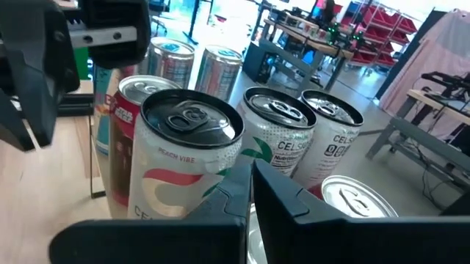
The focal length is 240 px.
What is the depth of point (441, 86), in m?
2.457
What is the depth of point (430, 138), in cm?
222.8
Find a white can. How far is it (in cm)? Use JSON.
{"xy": [186, 158], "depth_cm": 10.7}
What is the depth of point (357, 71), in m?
5.061
